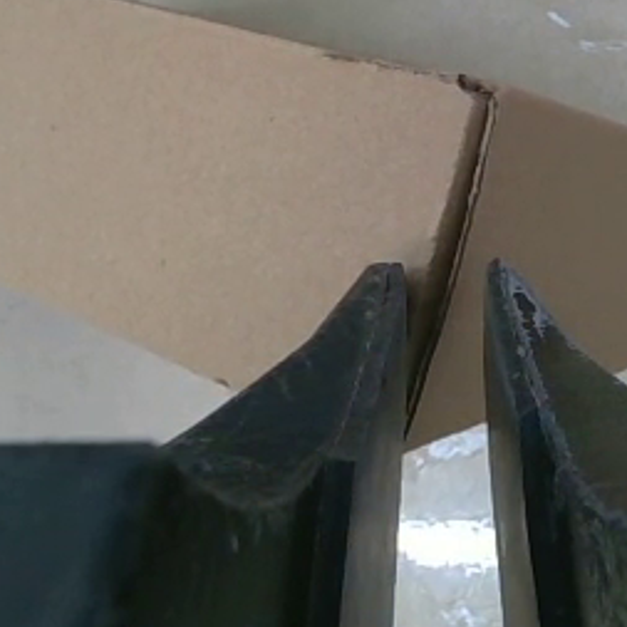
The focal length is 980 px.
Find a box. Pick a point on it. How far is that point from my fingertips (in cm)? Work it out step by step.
Where the fingertips would meet: at (446, 286), depth: about 14.9 cm
Box: at (184, 179), depth: about 16.9 cm
Ahead = object depth - fingertip depth = 16.9 - 14.9 = 2.0 cm
Right of the fingertips: about -4.6 cm
Down from the fingertips: about -1.6 cm
Total distance = sqrt(ahead^2 + right^2 + down^2) = sqrt(2.0^2 + (-4.6)^2 + (-1.6)^2) = 5.3 cm
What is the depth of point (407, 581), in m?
0.35
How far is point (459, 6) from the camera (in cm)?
35.4
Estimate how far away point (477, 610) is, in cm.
33.5
